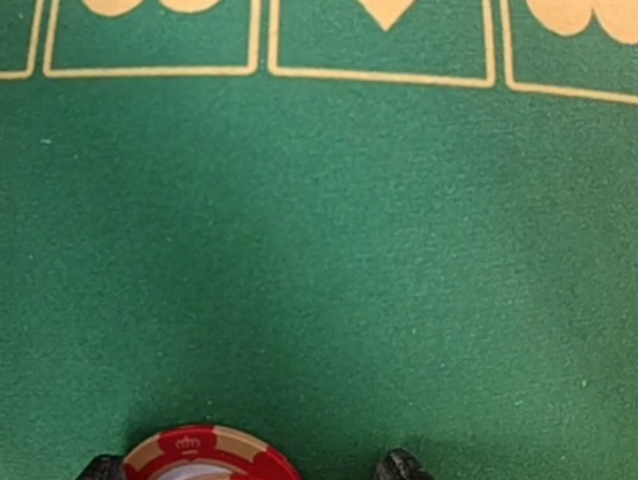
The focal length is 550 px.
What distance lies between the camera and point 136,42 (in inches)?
3.77

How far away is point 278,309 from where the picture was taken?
9.8 cm

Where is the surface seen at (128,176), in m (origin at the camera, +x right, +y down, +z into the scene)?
(-0.035, -0.011, 0.096)

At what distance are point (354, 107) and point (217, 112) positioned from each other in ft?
0.08

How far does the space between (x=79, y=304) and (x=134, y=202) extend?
2.2 centimetres

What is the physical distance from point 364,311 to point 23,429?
0.07 meters

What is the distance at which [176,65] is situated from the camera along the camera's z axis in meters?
0.10

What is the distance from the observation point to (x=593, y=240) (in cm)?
10.0

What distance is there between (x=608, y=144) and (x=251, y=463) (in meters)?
0.09

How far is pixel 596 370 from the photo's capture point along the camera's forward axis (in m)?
0.10

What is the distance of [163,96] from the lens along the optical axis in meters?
0.10

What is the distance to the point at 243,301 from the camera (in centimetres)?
9.8

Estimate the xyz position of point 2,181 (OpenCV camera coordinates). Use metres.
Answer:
(-0.062, -0.011, 0.095)

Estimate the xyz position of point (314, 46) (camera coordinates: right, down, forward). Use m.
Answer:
(0.000, -0.035, 0.097)

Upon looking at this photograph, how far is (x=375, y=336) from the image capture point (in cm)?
9.9

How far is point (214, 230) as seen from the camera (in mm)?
97

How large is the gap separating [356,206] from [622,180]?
0.182 ft
